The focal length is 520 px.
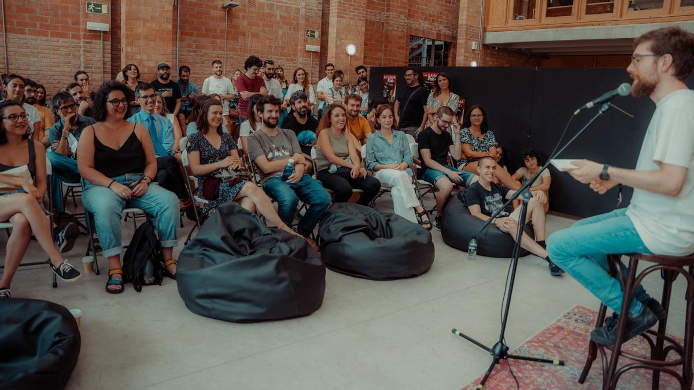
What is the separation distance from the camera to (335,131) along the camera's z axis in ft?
17.7

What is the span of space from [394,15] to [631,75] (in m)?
11.6

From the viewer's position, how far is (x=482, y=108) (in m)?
6.55

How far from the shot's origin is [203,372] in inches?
99.0

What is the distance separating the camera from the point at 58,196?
4.41 meters

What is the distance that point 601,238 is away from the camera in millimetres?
2254

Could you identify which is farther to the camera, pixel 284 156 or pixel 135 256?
pixel 284 156

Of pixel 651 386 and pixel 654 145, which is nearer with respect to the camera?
pixel 654 145

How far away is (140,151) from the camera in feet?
12.9

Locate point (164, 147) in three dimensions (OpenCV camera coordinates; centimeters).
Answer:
(-186, -48, 529)

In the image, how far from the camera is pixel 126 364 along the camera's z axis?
254cm

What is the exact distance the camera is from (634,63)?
225cm

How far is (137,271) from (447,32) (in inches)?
508

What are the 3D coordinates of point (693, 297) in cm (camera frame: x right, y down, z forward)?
(145, 43, 217)

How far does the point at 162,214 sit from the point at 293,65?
8.46 metres

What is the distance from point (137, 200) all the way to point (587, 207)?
501 cm

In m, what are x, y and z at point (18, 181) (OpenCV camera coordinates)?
(-2.13, -0.09, 3.38)

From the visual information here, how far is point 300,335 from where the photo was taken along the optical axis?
294cm

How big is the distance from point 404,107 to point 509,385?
20.1ft

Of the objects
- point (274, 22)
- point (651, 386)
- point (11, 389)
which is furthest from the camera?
point (274, 22)

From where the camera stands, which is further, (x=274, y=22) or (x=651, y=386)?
(x=274, y=22)

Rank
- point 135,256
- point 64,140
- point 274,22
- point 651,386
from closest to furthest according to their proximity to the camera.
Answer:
point 651,386
point 135,256
point 64,140
point 274,22

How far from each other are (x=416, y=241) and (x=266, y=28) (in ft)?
27.8
